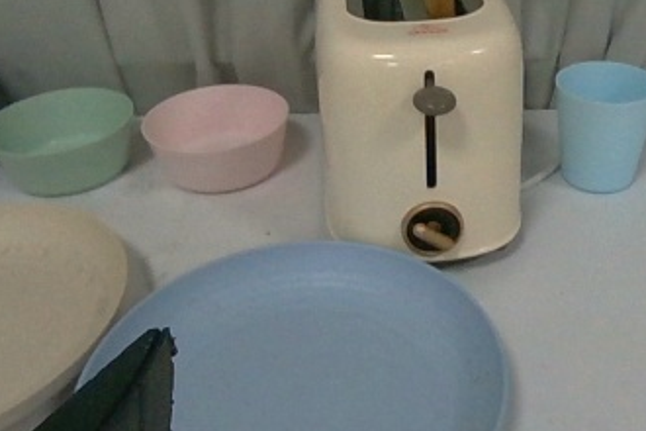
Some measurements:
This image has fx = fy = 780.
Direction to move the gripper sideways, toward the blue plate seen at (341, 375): left.
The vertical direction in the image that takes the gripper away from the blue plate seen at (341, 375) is up.
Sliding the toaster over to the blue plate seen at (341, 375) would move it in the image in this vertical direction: down.
